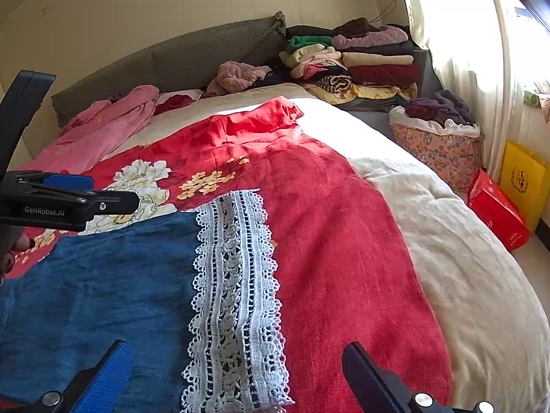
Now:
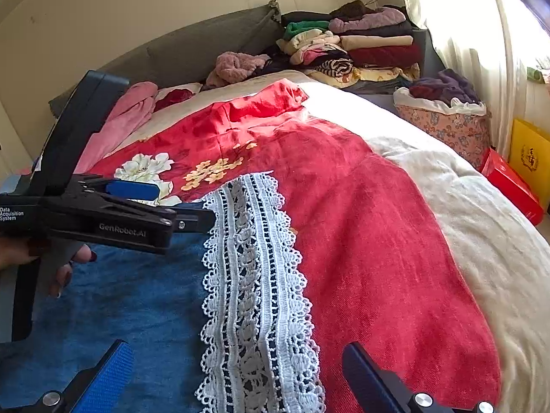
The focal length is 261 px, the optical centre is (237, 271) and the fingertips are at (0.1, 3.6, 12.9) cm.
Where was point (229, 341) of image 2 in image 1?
[212, 331]
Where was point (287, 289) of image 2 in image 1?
[262, 291]
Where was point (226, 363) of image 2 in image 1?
[209, 349]
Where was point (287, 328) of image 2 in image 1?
[259, 321]
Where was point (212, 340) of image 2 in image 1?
[198, 331]
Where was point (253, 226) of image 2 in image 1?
[238, 237]
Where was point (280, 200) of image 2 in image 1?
[264, 215]
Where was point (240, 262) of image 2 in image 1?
[225, 267]
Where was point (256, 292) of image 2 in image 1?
[236, 292]
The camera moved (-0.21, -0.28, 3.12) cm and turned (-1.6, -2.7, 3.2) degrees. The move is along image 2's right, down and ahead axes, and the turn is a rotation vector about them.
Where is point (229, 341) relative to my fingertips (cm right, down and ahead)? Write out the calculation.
Match in image 1: (212, 331)
Lens distortion: small
Without the rotation = (212, 331) rotated by (1.6, 2.7, -3.2) degrees = (228, 324)
Shift in y = 324 - 341 = -17 px
Pixels from centre = 324 - 271 = 53 px
Depth = (focal length × move down - pixels from centre × move ahead) / shift = (261 × (-0.28) - 53 × 3.12) / (-17) = (-73.08 - 165.36) / (-17) = -238.44 / (-17) = 14.0 cm
Right of the camera = (x - centre x) × depth / focal length = (229 - 237) × 14.0 / 261 = -0.4 cm
Down from the camera = (y - centre y) × depth / focal length = (341 - 271) × 14.0 / 261 = 3.8 cm
From the fingertips = (right, down, depth) - fingertips = (-0.4, 3.8, 14.0) - (0.1, 3.6, 12.9) = (-0.5, 0.2, 1.1) cm
Is that point where the fingertips would close? maybe
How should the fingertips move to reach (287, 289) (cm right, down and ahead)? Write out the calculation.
Match in image 1: (262, 291)
Lens distortion: small
Without the rotation = (262, 291) rotated by (1.6, 2.7, -3.2) degrees = (275, 282)
Shift in x = 275 - 287 = -12 px
Pixels from centre = 275 - 237 = 38 px
Depth = (focal length × move right - pixels from centre × move ahead) / shift = (261 × (-0.21) - 38 × 3.12) / (-12) = (-54.81 - 118.56) / (-12) = -173.37 / (-12) = 14.4 cm
Right of the camera = (x - centre x) × depth / focal length = (287 - 237) × 14.4 / 261 = 2.8 cm
Down from the camera = (y - centre y) × depth / focal length = (289 - 271) × 14.4 / 261 = 1.0 cm
From the fingertips = (right, down, depth) - fingertips = (2.8, 1.0, 14.4) - (0.1, 3.6, 12.9) = (2.7, -2.6, 1.5) cm
Is that point where the fingertips would close? no
